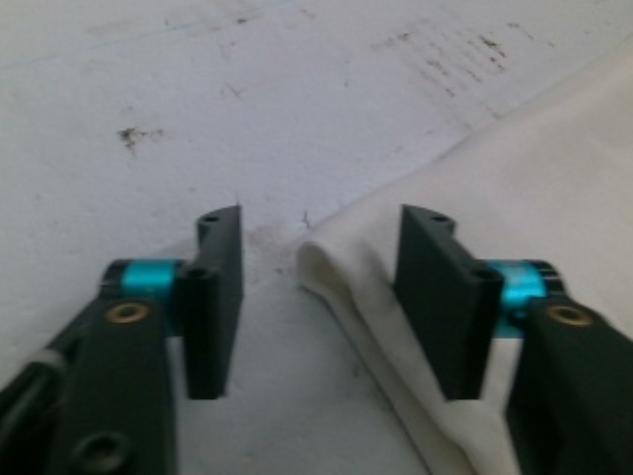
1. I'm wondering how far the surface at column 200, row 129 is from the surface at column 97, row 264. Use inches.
2.2
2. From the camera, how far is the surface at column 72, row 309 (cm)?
9.6
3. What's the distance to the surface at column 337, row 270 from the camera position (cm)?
10.4
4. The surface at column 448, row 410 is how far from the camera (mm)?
94
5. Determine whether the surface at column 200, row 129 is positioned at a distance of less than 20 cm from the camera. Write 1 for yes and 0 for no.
1
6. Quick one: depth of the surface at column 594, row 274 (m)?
0.145
